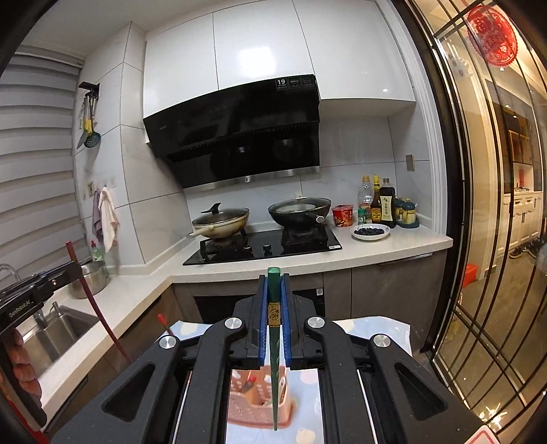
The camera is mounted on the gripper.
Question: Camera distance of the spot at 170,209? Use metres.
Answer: 1.179 m from the camera.

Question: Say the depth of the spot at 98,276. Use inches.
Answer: 29.0 in, roughly.

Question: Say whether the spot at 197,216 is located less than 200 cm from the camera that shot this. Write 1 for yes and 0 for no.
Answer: 1

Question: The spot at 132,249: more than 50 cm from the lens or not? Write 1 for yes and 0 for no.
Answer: 1

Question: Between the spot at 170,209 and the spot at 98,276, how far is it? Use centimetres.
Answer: 60.0 cm or so.

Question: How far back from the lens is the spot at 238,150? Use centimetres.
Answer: Around 115.7 cm.

